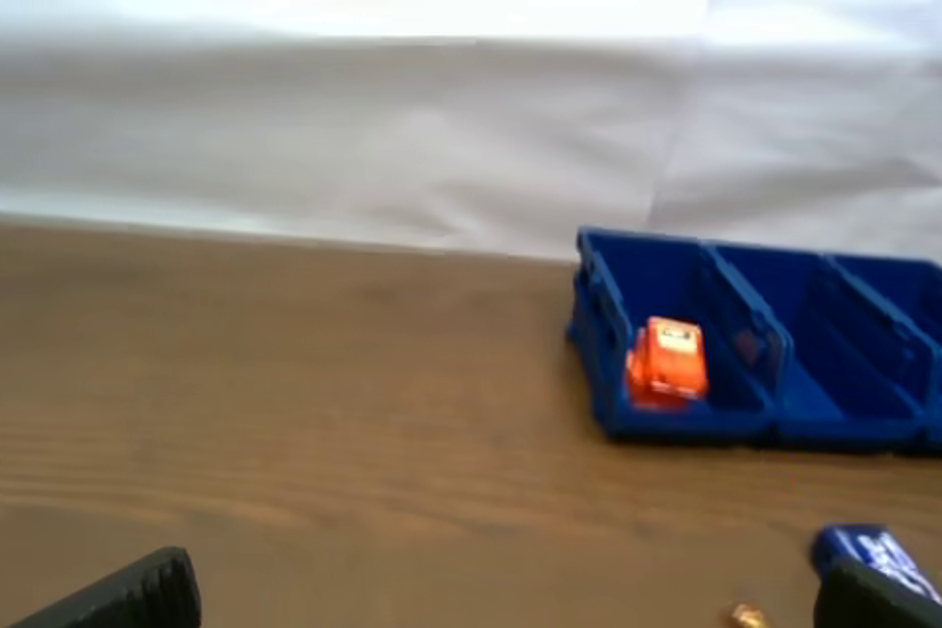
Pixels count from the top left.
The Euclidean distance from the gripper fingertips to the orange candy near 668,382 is 32.4 cm.
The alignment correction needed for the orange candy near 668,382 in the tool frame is 9.1 cm to the right and 11.9 cm down.
